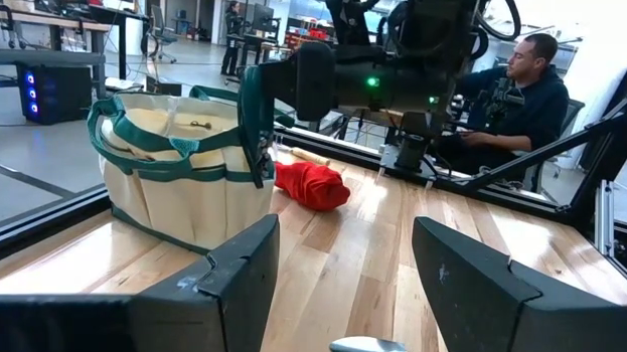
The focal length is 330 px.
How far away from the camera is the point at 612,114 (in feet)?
2.139

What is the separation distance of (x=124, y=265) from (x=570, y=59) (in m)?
4.676

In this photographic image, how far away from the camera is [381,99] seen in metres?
0.318

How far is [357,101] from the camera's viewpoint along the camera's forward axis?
31.9 centimetres

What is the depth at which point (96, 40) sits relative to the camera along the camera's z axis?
3139 millimetres

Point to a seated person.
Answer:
(517, 92)

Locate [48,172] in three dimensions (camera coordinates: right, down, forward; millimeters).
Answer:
(-1733, -22, 2136)

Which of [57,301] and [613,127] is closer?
[57,301]

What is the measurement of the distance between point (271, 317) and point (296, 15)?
181.12 inches

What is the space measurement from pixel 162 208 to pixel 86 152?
2681 millimetres

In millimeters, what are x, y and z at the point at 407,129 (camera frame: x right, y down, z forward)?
(205, -102, 710)

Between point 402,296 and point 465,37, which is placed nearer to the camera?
point 465,37

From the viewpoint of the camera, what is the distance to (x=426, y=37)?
0.282 m

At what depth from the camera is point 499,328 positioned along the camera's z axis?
6.3cm

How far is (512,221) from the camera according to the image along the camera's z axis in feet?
2.185

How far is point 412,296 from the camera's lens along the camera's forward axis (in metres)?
0.376

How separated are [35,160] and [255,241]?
2.871 m

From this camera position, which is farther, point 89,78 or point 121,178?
point 89,78
